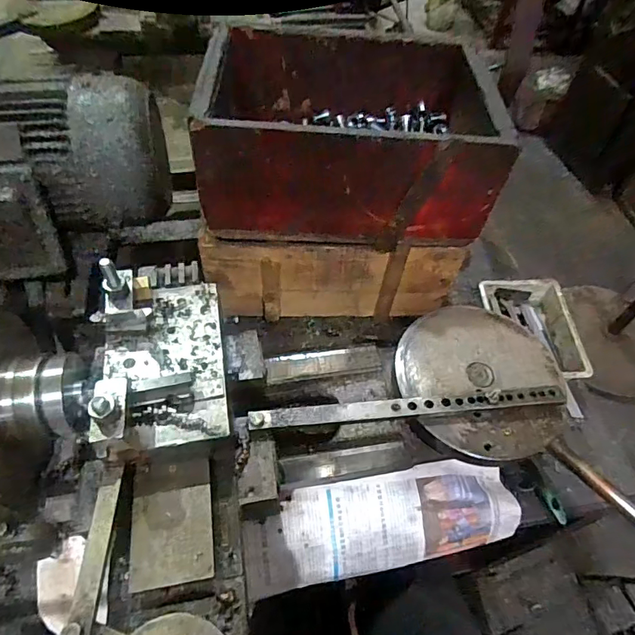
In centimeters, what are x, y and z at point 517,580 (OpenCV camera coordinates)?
(50.2, 66.2, 118.1)

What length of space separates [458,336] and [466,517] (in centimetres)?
21.2

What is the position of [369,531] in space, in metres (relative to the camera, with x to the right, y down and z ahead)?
(0.060, 0.245, 0.539)

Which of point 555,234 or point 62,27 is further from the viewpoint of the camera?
point 555,234

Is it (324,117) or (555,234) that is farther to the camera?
(555,234)

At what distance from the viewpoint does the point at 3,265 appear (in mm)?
570

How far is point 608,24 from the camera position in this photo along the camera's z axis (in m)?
1.97

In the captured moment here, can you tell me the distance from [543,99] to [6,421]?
8.921 feet

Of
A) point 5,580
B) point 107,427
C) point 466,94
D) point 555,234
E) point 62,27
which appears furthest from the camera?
point 555,234

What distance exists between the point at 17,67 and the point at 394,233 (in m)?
1.12

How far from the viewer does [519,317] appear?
0.73 m

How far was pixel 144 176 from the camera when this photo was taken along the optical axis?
0.59 metres

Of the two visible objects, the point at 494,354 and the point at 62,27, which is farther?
the point at 62,27

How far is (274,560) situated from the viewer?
0.53 meters

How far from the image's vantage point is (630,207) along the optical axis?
7.180 ft

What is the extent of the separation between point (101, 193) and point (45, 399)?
0.31 meters

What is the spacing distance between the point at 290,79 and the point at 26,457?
56.9cm

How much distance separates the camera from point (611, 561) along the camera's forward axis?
1047 mm

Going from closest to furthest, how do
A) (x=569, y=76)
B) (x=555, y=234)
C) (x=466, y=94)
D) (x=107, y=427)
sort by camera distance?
(x=107, y=427), (x=466, y=94), (x=555, y=234), (x=569, y=76)

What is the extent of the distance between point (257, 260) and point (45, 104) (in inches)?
12.16

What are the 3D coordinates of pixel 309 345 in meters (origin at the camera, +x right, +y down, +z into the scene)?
(-0.012, 0.042, 0.715)

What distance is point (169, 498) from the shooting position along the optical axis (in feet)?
1.38

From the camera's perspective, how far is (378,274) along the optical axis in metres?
0.66
